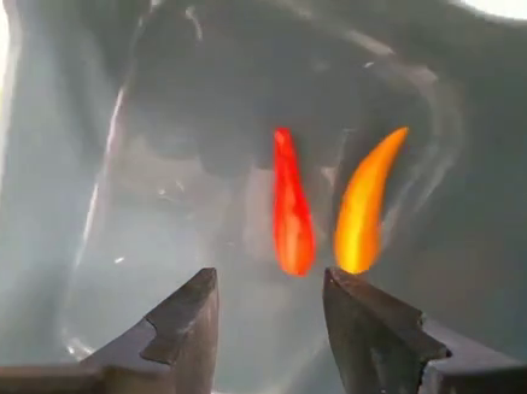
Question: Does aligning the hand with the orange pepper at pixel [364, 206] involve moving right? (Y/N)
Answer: Y

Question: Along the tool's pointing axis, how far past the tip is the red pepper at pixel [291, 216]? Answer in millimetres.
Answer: It's 36mm.

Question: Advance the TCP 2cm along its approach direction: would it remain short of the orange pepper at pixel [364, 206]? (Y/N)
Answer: Y

